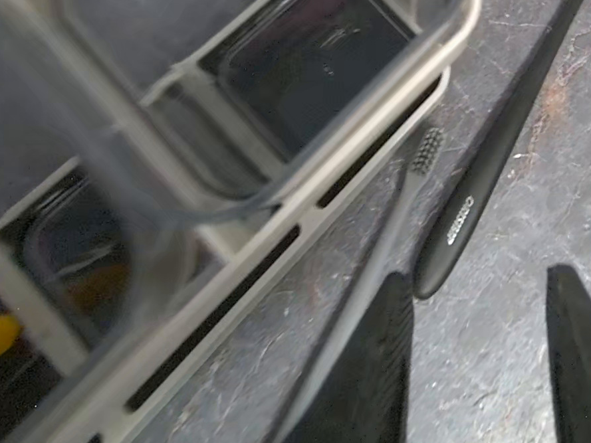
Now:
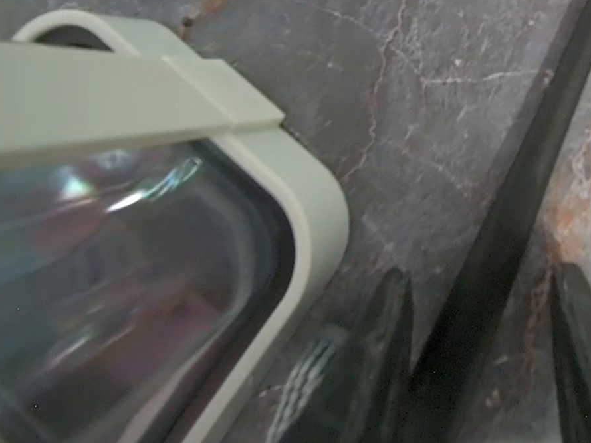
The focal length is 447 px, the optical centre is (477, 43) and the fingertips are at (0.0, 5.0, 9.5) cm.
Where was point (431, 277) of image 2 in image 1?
[485, 113]
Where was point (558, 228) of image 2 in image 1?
[548, 97]
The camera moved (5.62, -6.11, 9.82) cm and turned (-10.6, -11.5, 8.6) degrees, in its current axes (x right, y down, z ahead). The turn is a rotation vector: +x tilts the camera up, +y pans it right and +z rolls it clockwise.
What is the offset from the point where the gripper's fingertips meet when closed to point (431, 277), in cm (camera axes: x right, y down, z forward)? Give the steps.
In image 1: (485, 113)
Lens distortion: small
Corrected for the turn = (485, 113) rotated by (10.6, 11.5, -8.6) degrees = (580, 22)
Parallax in y = 22 - 277 = -255 px
Pixels from centre = 22 - 43 = -21 px
Depth = (focal length * move down - pixels from centre * move ahead) / parallax = (447 * (-6.11) - (-21) * 9.82) / (-255) = (-2731.17 - (-206.22)) / (-255) = -2524.95 / (-255) = 9.9 cm
Right of the camera: about -1.0 cm
Down from the camera: about 4.9 cm
From the fingertips = (right, down, depth) - fingertips = (-1.0, 4.9, 9.9) - (0.0, 5.0, 9.5) = (-1.0, -0.1, 0.4) cm
Between the fingers? yes
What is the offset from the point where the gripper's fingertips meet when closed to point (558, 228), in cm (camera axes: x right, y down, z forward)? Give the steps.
In image 1: (548, 97)
Lens distortion: small
Corrected for the turn = (548, 97) rotated by (10.6, 11.5, -8.6) degrees = (645, -4)
Parallax in y = -4 - 228 = -232 px
Pixels from centre = -4 - 43 = -47 px
Depth = (focal length * move down - pixels from centre * move ahead) / parallax = (447 * (-6.11) - (-47) * 9.82) / (-232) = (-2731.17 - (-461.54)) / (-232) = -2269.63 / (-232) = 9.8 cm
Right of the camera: about 1.8 cm
Down from the camera: about 3.8 cm
From the fingertips = (right, down, depth) - fingertips = (1.8, 3.8, 9.8) - (0.0, 5.0, 9.5) = (1.8, -1.2, 0.3) cm
Between the fingers? maybe
